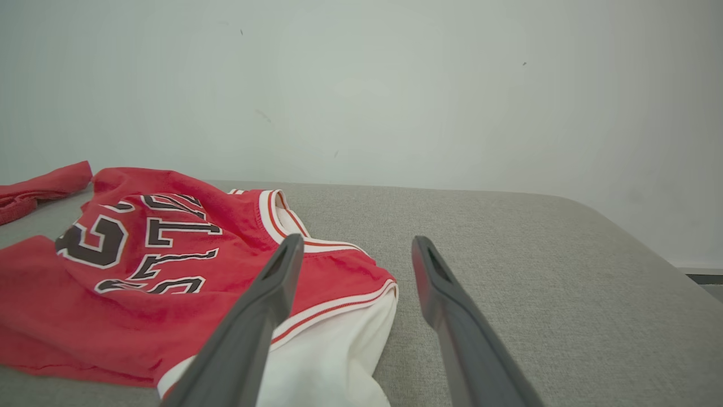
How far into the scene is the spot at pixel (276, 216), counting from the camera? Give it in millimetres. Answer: 287 mm.
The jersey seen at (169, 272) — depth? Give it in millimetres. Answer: 215 mm.
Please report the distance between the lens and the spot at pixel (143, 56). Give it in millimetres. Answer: 566 mm.
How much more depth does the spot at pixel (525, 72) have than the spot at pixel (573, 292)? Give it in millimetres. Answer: 280 mm.
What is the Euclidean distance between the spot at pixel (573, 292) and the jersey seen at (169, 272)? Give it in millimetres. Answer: 334 mm.
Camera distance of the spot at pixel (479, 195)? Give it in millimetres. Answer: 417 mm.
